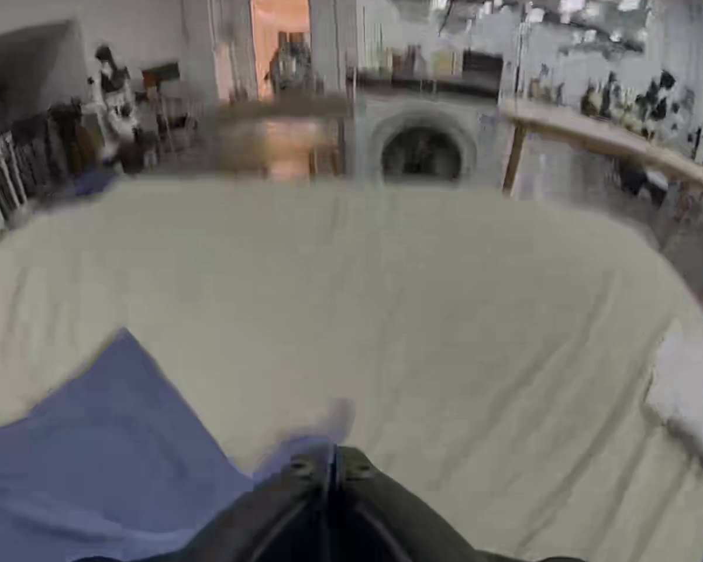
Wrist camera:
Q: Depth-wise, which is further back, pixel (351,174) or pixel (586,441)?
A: pixel (351,174)
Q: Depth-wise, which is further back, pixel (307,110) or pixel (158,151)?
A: pixel (158,151)
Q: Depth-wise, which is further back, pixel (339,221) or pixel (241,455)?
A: pixel (339,221)
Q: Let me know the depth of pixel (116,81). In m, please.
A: 2.67 m
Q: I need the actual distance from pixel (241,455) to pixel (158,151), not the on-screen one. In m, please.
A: 4.21 m
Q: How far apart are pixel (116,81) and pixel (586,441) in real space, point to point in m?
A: 4.45 m
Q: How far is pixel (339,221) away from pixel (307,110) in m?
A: 0.98 m
